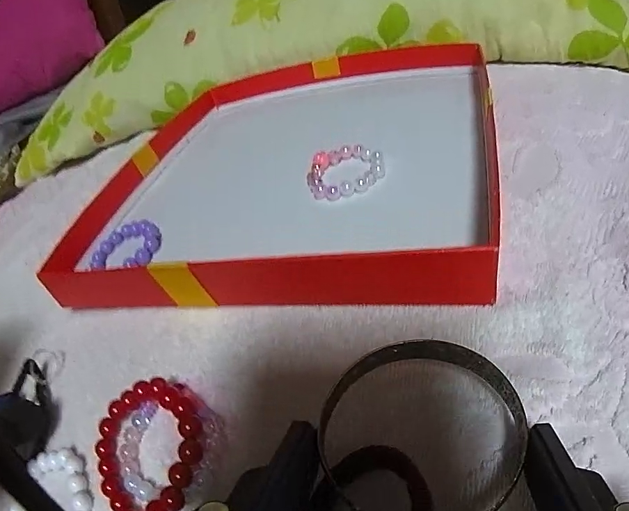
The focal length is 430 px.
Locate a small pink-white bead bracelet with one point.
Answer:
[346,172]

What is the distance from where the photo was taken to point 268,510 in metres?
0.080

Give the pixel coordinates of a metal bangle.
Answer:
(465, 355)

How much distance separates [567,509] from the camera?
0.065 m

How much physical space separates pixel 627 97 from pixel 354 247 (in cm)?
27.8

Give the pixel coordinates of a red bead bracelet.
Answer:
[158, 453]

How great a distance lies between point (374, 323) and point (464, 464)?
0.220 ft

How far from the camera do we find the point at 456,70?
13.03 inches

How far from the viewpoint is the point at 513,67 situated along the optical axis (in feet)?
1.124

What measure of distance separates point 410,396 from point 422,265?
46mm

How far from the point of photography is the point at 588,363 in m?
0.124

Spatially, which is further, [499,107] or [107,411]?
[499,107]

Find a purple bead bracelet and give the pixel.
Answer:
(128, 242)

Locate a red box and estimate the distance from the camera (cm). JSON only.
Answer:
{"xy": [339, 284], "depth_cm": 16.7}

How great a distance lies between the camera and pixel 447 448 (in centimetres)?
11.9

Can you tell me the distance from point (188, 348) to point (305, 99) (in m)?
0.253

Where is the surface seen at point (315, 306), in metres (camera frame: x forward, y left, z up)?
(0.181, 0.000, -0.021)

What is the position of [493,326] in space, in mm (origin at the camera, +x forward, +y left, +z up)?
(148, -67, -26)

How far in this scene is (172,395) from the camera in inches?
6.13

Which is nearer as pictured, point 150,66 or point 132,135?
point 150,66

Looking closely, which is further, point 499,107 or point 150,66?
point 150,66

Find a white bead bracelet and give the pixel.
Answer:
(55, 495)

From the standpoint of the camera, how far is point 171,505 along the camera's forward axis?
12.4 centimetres
